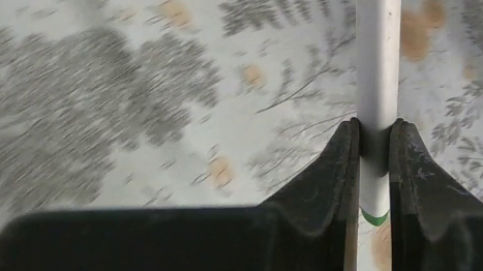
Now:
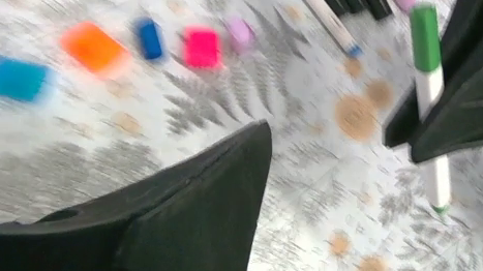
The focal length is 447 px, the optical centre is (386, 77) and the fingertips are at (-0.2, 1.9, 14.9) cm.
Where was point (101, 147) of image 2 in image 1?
[146, 39]
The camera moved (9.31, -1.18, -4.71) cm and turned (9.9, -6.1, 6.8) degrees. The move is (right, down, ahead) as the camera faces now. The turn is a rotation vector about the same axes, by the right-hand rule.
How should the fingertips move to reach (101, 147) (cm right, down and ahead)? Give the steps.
Match in image 1: (146, 39)
Lens distortion: small
Corrected for the turn = (146, 39) rotated by (-9.9, 6.1, -6.8) degrees = (205, 141)
Shift in x = 205 - 101 = 104 px
Pixels from centre = 205 - 386 = -181 px
Depth = (focal length * move right - pixels from centre * move ahead) / shift = (447 * 9.31 - (-181) * (-4.71)) / 104 = (4161.57 - 852.51) / 104 = 3309.06 / 104 = 31.8 cm
Right of the camera ≈ -20.6 cm
Down from the camera ≈ 5.1 cm
Offset = (right, down, depth) - fingertips = (-20.6, 5.1, 31.8) - (-0.2, 1.9, 14.9) = (-20.4, 3.2, 16.9) cm
Between the fingers? no
